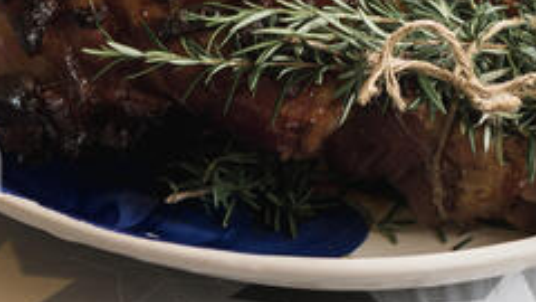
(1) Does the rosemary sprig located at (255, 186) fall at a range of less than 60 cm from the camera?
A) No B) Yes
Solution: A
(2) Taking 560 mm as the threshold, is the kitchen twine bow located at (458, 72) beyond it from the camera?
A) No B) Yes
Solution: B
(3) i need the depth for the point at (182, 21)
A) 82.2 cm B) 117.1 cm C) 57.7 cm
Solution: A
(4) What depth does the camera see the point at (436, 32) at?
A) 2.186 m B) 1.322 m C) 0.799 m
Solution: C
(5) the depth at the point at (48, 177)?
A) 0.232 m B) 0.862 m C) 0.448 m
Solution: B
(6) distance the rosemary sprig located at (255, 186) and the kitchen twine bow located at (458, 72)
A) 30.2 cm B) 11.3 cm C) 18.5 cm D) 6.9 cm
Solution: B
